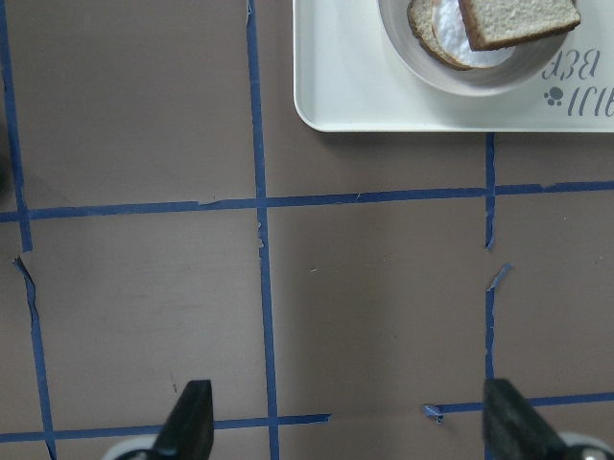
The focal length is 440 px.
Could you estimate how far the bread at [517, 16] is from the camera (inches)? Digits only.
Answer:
15.9
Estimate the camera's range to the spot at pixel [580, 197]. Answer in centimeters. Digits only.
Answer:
46.8
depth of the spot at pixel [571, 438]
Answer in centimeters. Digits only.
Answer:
49.9
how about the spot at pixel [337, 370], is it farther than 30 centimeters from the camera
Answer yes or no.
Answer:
Yes.
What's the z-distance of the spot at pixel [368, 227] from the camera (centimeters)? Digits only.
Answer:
46.2
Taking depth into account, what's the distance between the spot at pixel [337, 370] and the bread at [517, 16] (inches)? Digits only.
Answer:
15.2
